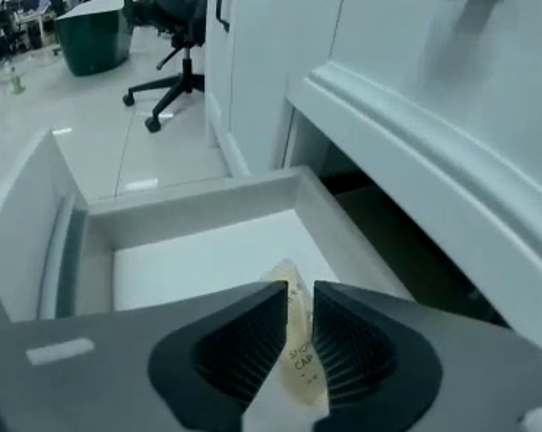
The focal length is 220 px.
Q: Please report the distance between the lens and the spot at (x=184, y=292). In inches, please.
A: 7.8 inches.
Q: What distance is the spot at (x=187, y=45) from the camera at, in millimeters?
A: 821 millimeters.
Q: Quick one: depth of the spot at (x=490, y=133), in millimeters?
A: 51 millimeters.
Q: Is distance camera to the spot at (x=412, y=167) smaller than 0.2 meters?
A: Yes.
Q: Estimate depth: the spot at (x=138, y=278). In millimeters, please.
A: 199 millimeters.
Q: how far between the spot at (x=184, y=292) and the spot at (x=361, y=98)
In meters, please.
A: 0.210 meters.
